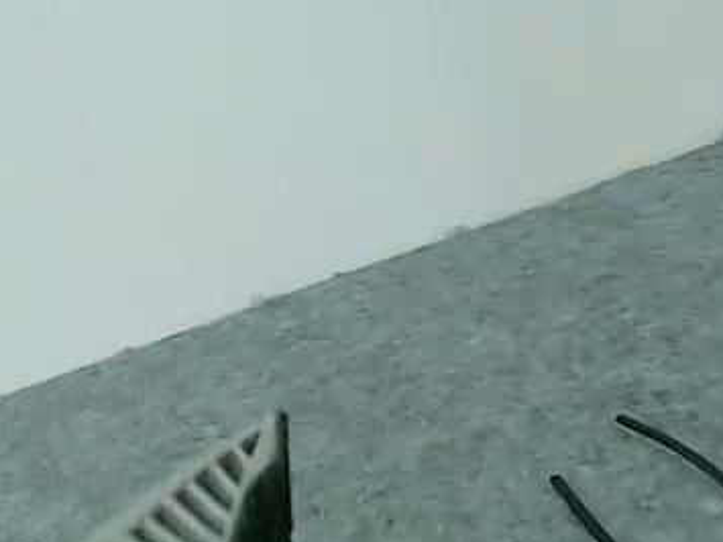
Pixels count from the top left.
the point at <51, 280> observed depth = 19 in
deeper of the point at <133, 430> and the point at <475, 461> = The point at <133, 430>
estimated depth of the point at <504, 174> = 21 in
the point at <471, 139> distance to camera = 21 in
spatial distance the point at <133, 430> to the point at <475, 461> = 7 in
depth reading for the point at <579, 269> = 20 in
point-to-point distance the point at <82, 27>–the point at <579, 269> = 11 in
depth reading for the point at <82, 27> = 17 in
